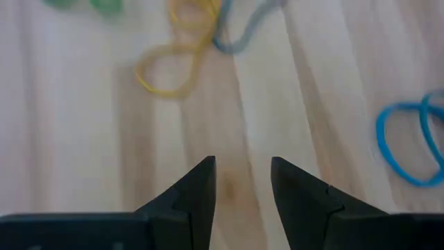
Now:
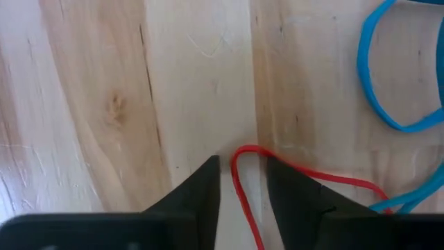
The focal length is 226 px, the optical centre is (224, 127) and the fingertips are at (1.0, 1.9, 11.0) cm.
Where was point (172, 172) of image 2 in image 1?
[268, 236]
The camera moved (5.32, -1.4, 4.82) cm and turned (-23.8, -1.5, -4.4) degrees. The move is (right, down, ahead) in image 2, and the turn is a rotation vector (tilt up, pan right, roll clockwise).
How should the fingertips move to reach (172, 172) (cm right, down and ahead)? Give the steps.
Match in image 1: (268, 236)
Lens distortion: small
With the camera's turn undone = (268, 236) rotated by (23.8, 1.5, 4.4) degrees = (265, 138)
Parallax in x = 265 - 172 = 93 px
Pixels from centre = 265 - 224 = 41 px
Depth = (focal length · move right - pixels from centre · move ahead) / parallax = (226 · 5.32 - 41 · 4.82) / 93 = (1202.32 - 197.62) / 93 = 1004.7 / 93 = 10.8 cm
Right of the camera = (x - centre x) · depth / focal length = (172 - 224) · 10.8 / 226 = -2.5 cm
Down from the camera = (y - centre y) · depth / focal length = (172 - 127) · 10.8 / 226 = 2.2 cm
From the fingertips = (right, down, depth) - fingertips = (-2.5, 2.2, 10.8) - (1.0, 1.9, 11.0) = (-3.5, 0.3, -0.2) cm
Between the fingers? maybe
